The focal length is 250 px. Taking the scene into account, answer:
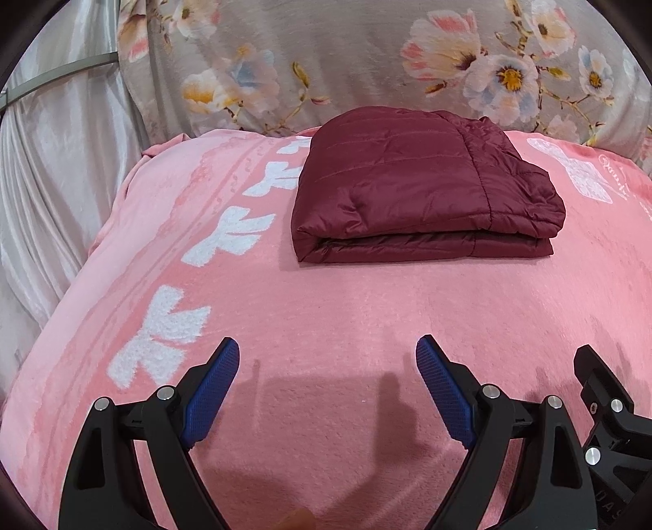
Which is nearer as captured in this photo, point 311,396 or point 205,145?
point 311,396

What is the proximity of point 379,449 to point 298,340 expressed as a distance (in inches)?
3.43

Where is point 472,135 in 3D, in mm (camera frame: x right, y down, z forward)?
(159, -151, 212)

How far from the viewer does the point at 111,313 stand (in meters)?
0.203

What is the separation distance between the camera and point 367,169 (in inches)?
7.69

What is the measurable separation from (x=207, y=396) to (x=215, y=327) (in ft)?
0.375

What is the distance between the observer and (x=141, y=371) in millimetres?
150

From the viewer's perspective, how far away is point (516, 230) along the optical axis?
0.159m

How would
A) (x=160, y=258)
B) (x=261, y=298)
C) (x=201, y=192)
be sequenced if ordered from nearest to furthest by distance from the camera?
(x=261, y=298), (x=160, y=258), (x=201, y=192)

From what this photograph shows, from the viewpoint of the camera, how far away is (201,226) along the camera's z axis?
1.029 feet

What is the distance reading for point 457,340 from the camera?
14.0 centimetres

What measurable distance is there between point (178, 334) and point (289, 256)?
12.3cm

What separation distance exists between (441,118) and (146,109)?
63.6cm

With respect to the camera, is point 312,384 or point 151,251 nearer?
point 312,384

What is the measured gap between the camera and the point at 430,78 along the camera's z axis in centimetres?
37.4

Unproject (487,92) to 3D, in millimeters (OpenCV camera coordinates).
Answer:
(355, -401, 366)

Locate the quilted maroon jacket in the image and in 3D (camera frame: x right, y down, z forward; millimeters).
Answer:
[424, 188], at (73, -65, 174)

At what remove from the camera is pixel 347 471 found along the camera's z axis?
0.321 ft

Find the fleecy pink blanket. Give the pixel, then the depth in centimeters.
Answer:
[326, 306], 18.1 centimeters
